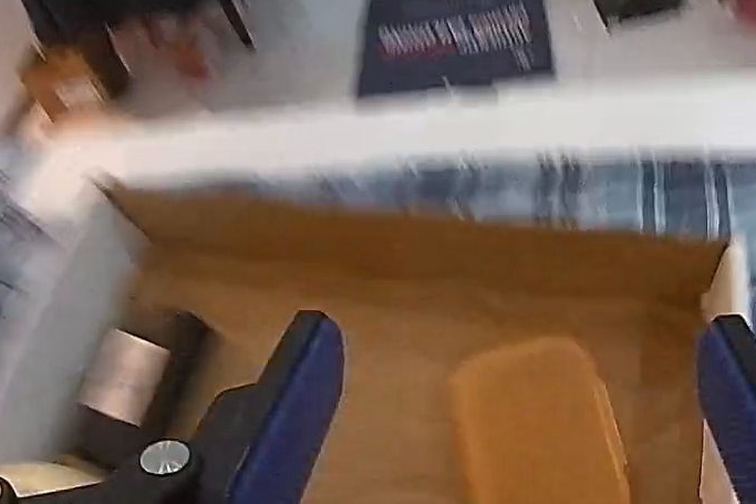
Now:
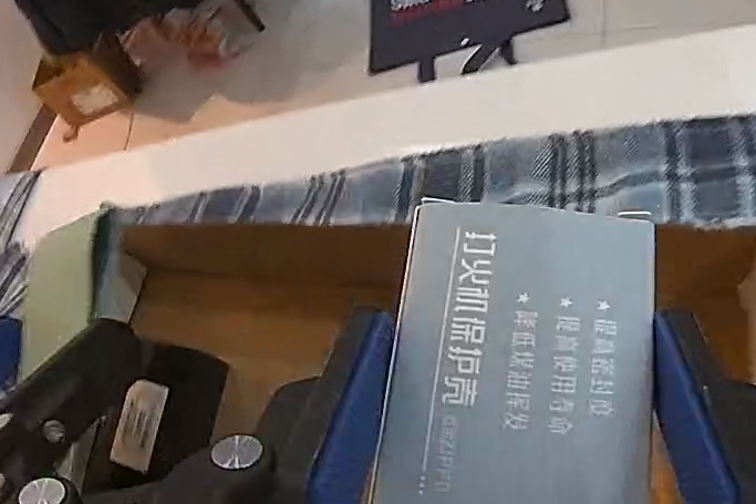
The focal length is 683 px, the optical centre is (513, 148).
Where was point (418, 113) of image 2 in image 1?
[415, 125]
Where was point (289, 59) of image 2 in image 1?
[274, 82]
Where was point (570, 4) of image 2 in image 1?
[555, 62]
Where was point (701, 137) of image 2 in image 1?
[676, 165]
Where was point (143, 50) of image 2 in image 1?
[131, 52]
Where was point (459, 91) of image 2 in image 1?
[454, 112]
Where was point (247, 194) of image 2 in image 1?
[249, 177]
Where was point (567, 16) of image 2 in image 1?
[551, 72]
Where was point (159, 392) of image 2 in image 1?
[147, 346]
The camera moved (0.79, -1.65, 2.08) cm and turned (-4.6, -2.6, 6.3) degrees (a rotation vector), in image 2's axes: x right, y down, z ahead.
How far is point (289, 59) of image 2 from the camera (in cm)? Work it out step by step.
Match in image 1: (274, 82)
Lens distortion: too large to triangulate
Depth by eye ≈ 150.6 cm
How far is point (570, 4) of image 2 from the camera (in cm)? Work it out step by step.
Match in image 1: (555, 62)
Lens distortion: small
Corrected for the turn = (555, 62) rotated by (4.6, 2.6, -6.3) degrees = (574, -1)
Parallax in y = -1 - 4 = -5 px, too small to triangulate
Depth by eye ≈ 136.9 cm
